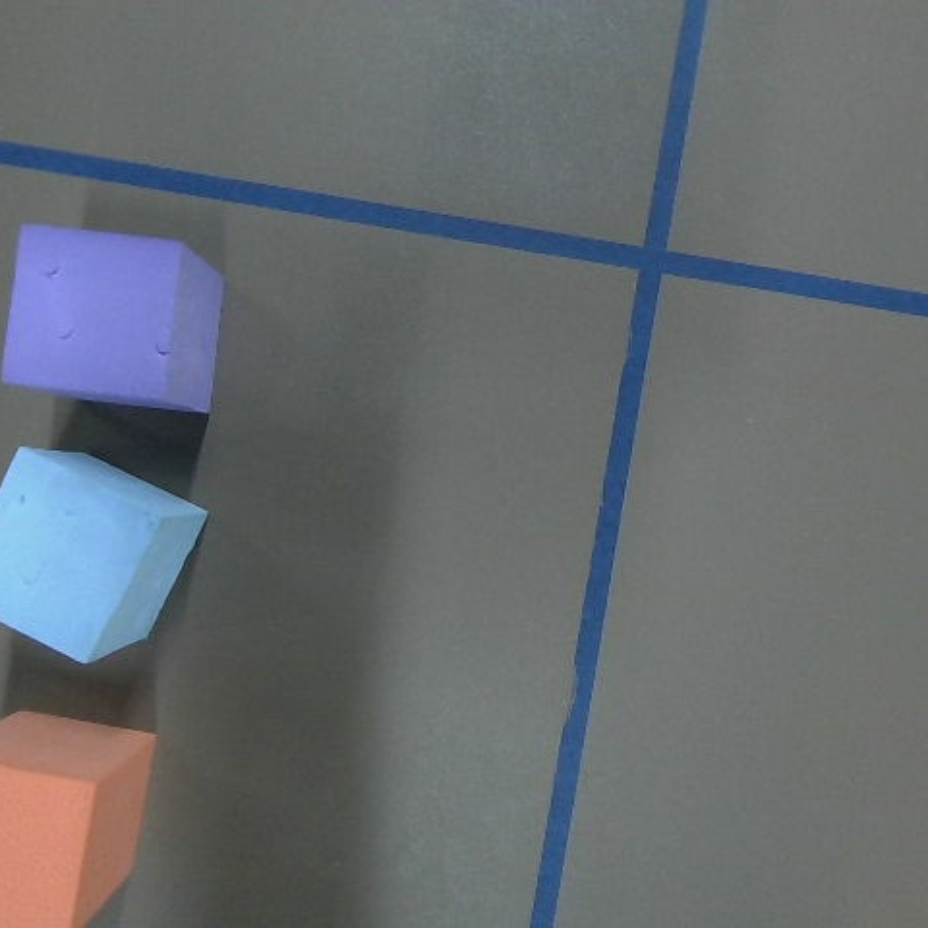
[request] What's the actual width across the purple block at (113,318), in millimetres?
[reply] The width across the purple block at (113,318) works out to 79 millimetres.
